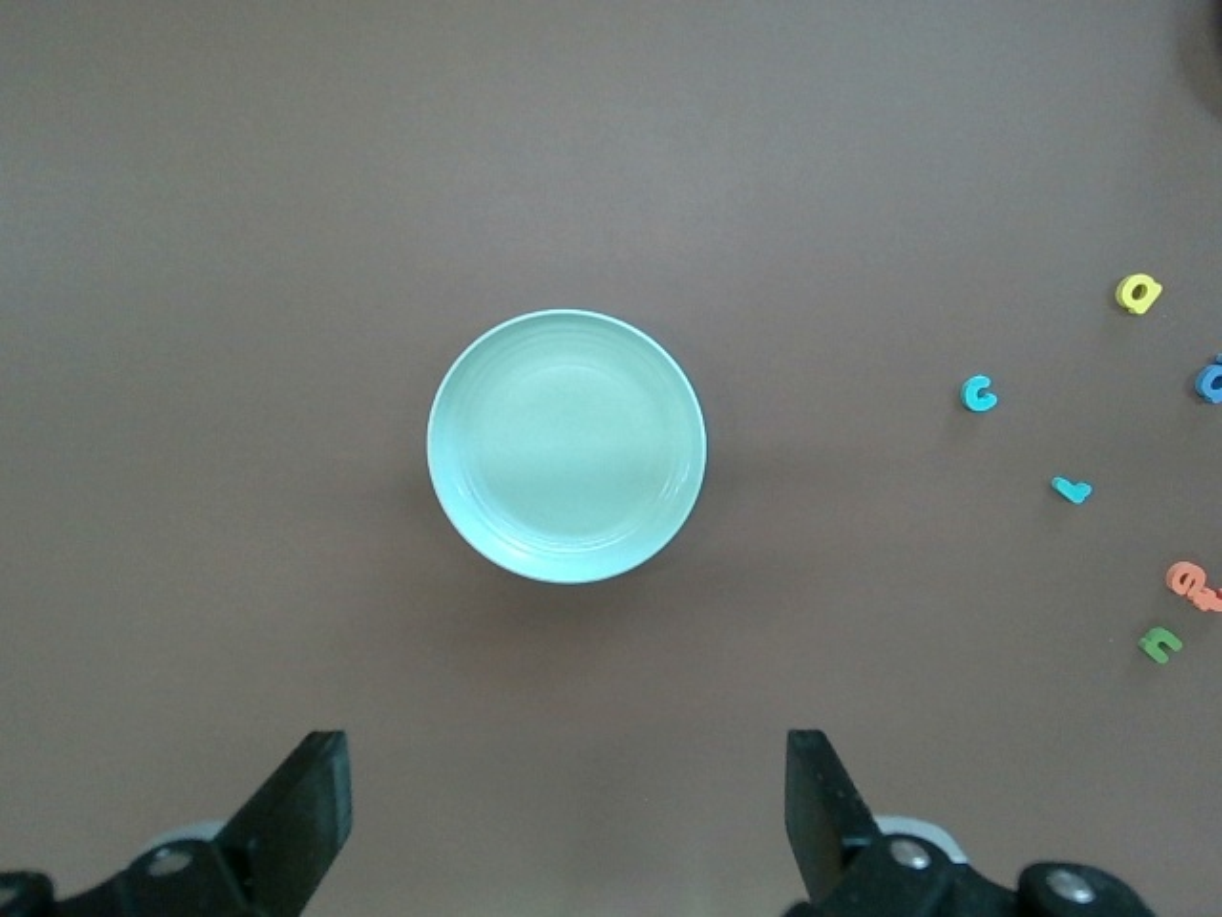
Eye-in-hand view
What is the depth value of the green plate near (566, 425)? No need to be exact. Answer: 54 cm
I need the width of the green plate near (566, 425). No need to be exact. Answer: 20 cm
